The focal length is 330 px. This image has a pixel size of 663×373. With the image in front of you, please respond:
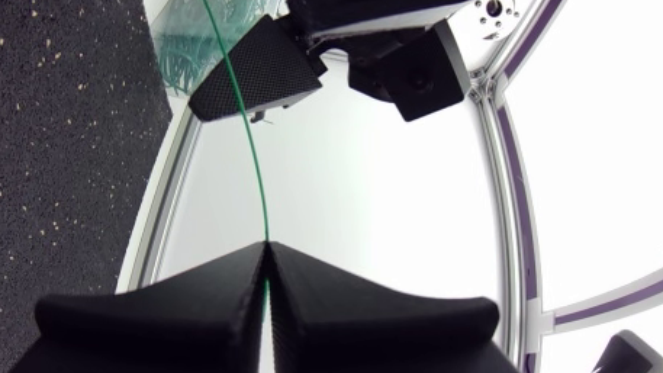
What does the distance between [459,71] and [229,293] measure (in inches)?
6.38

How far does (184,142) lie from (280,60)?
51.7 centimetres

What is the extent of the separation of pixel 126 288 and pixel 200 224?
0.617 ft

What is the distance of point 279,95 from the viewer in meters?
0.153

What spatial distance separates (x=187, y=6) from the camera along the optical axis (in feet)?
1.322

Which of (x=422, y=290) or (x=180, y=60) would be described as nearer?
(x=180, y=60)

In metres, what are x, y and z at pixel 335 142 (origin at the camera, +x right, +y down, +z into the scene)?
(0.010, -0.096, 0.726)

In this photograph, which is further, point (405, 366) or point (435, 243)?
point (435, 243)

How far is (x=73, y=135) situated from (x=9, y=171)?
9.2cm

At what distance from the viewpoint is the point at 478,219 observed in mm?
723

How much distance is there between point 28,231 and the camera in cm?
18.7

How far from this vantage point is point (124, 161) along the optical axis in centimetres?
36.6

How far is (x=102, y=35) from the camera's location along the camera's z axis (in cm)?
24.6

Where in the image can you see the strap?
(260, 171)

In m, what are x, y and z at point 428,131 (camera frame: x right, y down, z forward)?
(0.249, -0.134, 0.804)

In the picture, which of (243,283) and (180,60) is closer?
(243,283)

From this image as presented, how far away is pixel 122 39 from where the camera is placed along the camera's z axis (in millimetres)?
291

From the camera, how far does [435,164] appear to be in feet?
2.505
